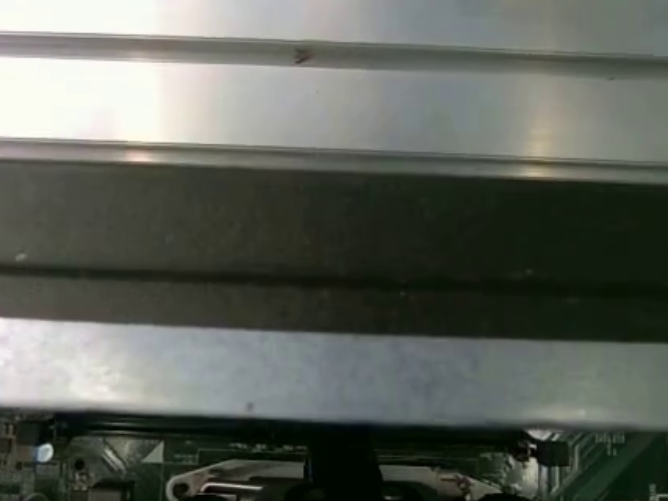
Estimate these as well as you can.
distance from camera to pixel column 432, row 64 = 23.1 cm
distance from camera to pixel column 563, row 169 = 23.1 cm
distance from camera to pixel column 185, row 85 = 22.4 cm
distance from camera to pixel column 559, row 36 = 23.1 cm
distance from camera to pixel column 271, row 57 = 23.0 cm
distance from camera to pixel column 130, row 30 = 22.2 cm
